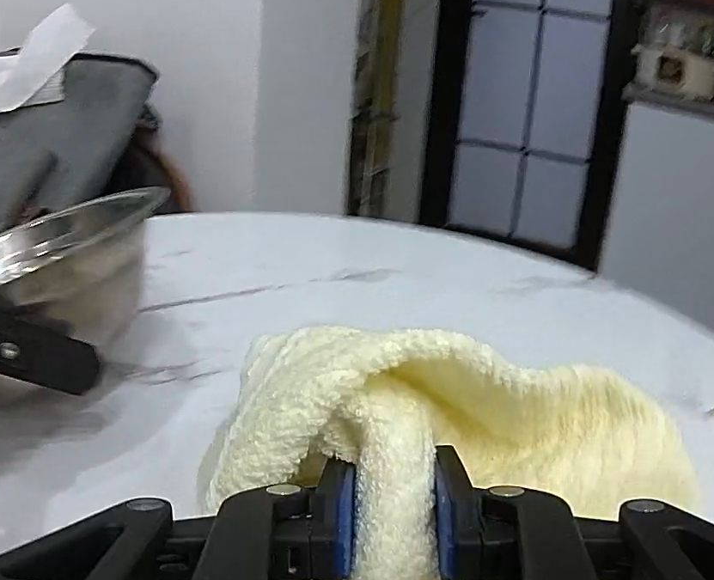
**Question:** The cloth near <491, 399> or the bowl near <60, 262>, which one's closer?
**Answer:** the cloth

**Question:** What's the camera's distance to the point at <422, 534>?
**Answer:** 10.9 centimetres

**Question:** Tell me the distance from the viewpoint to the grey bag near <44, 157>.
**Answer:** 57.3 centimetres

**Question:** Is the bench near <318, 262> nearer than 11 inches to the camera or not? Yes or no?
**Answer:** no

